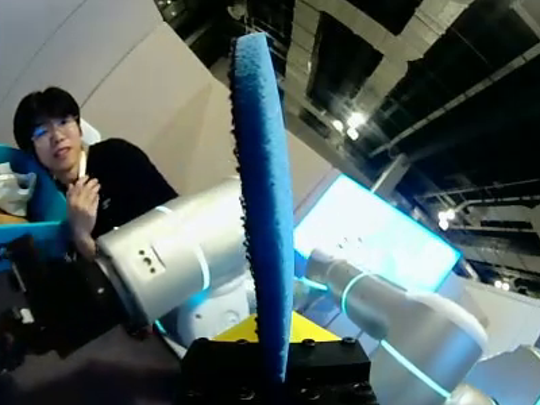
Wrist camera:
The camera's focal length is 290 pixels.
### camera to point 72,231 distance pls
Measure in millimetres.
About 585mm.

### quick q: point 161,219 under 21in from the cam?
Yep

